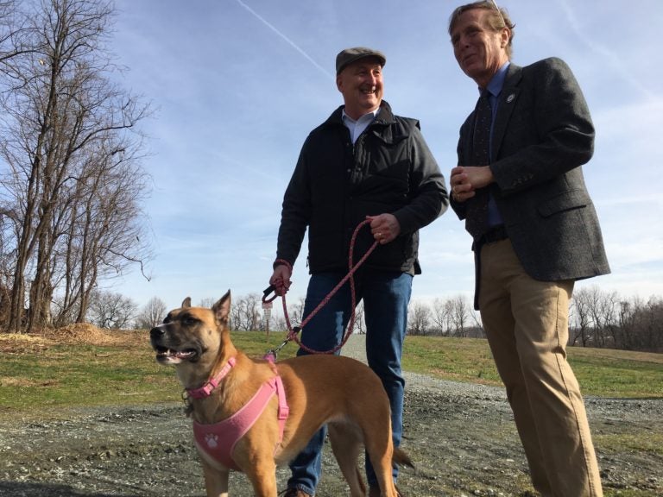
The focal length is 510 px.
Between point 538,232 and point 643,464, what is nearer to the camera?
point 538,232

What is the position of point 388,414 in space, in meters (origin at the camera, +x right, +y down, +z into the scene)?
(0.45, 1.30, 3.96)

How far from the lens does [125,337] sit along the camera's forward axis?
24.7m

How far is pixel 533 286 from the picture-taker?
3.13 meters

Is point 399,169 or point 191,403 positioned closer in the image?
point 191,403

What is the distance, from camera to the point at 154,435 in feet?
21.5

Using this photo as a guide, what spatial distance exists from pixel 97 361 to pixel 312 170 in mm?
14636

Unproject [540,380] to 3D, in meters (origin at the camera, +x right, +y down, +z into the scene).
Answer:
(1.20, 0.76, 2.92)

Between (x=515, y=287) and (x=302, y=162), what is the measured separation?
2.45 meters

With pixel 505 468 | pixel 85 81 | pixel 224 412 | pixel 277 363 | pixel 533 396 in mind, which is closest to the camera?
pixel 533 396

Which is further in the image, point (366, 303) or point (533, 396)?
point (366, 303)

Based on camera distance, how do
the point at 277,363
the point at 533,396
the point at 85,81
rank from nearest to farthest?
the point at 533,396 → the point at 277,363 → the point at 85,81

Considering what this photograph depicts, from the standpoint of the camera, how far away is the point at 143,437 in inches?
253

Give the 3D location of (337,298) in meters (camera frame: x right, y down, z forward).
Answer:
(0.06, 0.45, 4.50)

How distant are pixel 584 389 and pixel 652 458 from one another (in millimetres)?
15047

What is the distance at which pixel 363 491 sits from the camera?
427cm

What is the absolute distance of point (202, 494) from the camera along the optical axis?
14.2ft

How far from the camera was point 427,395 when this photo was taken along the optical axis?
11953 mm

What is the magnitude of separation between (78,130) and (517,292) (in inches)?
1006

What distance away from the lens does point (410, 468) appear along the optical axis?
16.5 ft

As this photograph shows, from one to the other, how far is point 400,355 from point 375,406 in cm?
59

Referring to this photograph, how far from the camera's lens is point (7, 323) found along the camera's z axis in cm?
2212

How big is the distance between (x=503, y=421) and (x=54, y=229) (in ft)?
79.7
